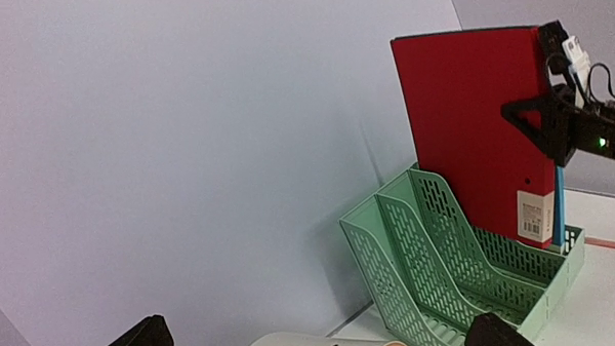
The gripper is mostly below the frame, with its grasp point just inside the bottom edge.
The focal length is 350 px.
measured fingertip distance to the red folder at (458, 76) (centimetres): 41.2
